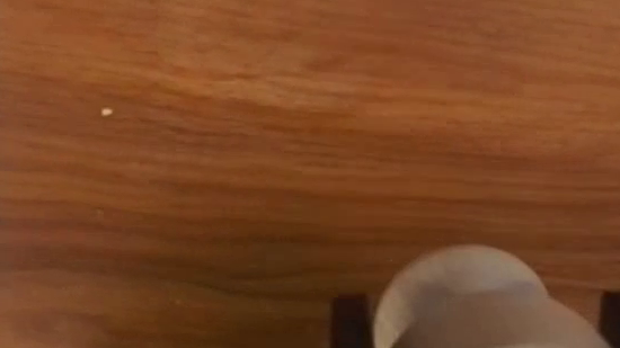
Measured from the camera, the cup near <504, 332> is 5.3 inches away.
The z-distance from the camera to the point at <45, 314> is 10.2 inches.
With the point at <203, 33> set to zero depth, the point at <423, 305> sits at -2.9 inches.
